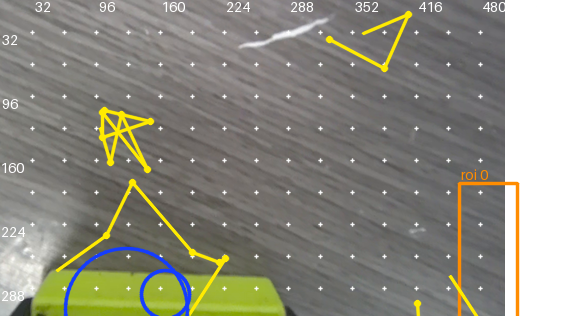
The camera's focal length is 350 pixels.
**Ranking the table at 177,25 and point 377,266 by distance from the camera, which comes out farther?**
Point 377,266

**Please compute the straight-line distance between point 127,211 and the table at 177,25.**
4.7 centimetres

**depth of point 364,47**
9.5 centimetres

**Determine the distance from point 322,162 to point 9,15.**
8.8 centimetres

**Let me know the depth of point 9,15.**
7.5 centimetres

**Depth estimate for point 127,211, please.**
9.0 centimetres

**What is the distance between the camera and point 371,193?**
10.3 centimetres

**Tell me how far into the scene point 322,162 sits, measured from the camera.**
9.8 centimetres

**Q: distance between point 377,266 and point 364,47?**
5.4 centimetres

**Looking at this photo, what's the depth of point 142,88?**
8.5 centimetres

